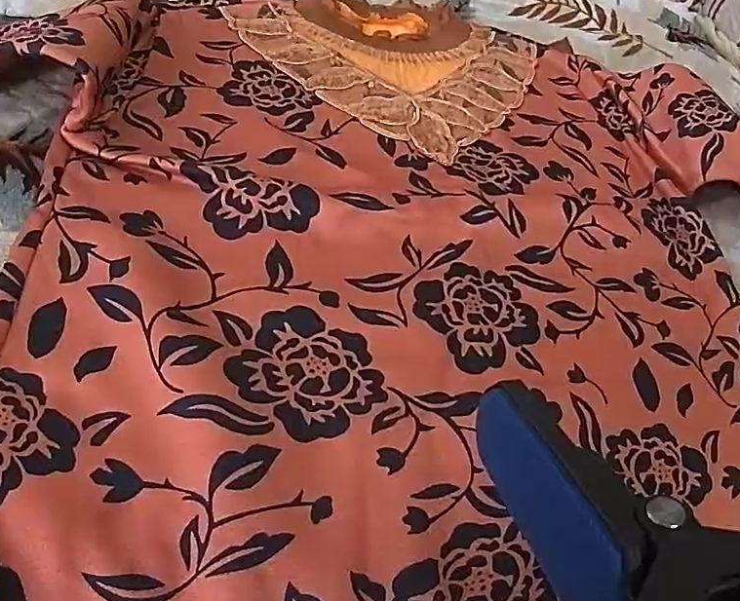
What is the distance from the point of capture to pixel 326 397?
10.98 inches

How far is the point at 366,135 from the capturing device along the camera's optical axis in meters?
0.41

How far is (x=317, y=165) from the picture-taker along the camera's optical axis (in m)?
0.38

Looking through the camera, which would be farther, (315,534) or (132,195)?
(132,195)

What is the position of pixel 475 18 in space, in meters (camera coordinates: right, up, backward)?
(0.120, 0.279, -0.558)

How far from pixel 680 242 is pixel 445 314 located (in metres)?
0.22

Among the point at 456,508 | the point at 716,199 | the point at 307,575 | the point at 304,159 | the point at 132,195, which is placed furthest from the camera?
the point at 716,199

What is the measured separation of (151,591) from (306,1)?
48.4 centimetres

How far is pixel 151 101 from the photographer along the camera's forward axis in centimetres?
38.2

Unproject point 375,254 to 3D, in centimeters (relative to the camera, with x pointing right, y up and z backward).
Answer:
(0.3, 2.6, -34.2)

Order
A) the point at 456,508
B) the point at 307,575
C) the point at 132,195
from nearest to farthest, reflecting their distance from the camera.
1. the point at 307,575
2. the point at 456,508
3. the point at 132,195

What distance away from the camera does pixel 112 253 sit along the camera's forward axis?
28.5 cm

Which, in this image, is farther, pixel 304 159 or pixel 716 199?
pixel 716 199

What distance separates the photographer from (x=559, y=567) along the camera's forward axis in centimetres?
9.0

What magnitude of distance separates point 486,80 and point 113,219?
344mm

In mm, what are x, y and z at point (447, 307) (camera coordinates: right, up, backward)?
(43, -4, -329)

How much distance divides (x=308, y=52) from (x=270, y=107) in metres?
0.09

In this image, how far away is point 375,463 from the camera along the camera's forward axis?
0.865 ft

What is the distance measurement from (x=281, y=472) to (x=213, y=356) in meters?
0.06

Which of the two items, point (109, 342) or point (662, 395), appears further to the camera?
point (662, 395)

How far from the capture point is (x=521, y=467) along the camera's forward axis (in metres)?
0.11

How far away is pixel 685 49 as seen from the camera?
63.7 cm

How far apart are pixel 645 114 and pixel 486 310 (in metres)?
0.30
